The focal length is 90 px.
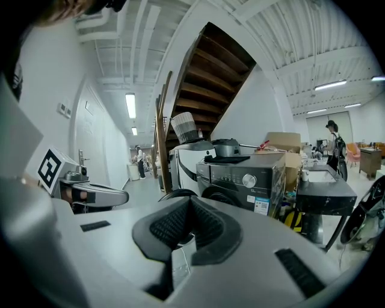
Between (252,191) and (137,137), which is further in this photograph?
(137,137)

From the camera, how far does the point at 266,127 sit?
1.343 metres

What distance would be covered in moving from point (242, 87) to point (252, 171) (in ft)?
6.455

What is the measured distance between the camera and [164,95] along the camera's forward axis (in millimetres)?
1576

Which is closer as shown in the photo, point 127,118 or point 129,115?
point 129,115

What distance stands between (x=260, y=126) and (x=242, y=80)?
0.999m

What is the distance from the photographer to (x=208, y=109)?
176.0 cm

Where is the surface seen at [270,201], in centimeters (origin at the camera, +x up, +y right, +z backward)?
(-21.4, 34.5, -29.7)

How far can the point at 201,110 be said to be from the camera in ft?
5.632

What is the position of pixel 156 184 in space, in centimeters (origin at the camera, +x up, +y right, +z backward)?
(-111.9, -127.0, -299.0)

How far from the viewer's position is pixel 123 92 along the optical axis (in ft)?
5.276

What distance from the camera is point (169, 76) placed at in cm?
128.0

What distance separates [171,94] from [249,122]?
5.436ft

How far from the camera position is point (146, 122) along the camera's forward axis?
3.522 m

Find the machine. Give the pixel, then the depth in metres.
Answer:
(243,180), 0.398 metres

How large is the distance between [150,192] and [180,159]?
184.5 cm

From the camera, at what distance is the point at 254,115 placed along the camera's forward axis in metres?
1.468

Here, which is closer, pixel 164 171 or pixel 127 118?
pixel 164 171
